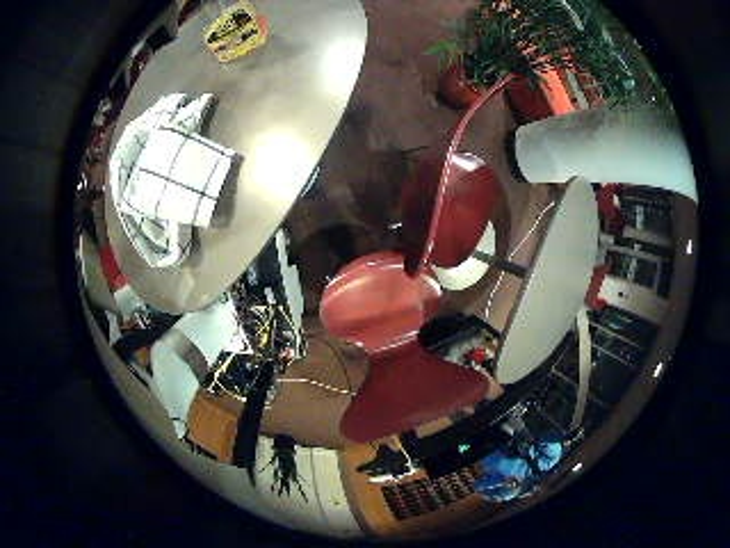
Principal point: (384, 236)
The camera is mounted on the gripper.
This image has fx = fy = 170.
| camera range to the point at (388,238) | 103.0 centimetres |
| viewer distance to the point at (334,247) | 96.0 centimetres |
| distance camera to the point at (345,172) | 92.8 centimetres |
